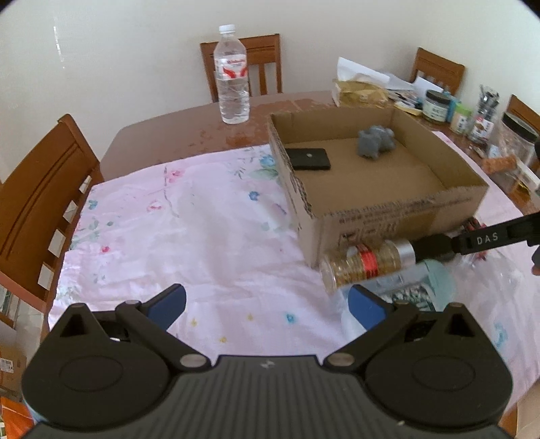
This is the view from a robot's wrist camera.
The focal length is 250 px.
The camera's distance to the grey toy near x=376, y=139 comes out to 346 mm.
In this photo, of the bare wooden table near x=168, y=135 and the spice jar near x=365, y=263, the more distant one is the bare wooden table.
The camera's distance to the open cardboard box near x=398, y=209 comes out to 213 mm.
Taking depth into account, the spice jar near x=365, y=263 and the surface at x=292, y=71 are 1278 mm apart.
In camera coordinates, the surface at x=173, y=53 has a depth of 939 mm.
Measured from the camera, the surface at x=281, y=253 is 273 mm away.
The nearer to the camera, of the surface at x=308, y=310 and the surface at x=83, y=128, is the surface at x=308, y=310.
The camera's distance to the surface at x=292, y=71 comes out to 1151 mm.
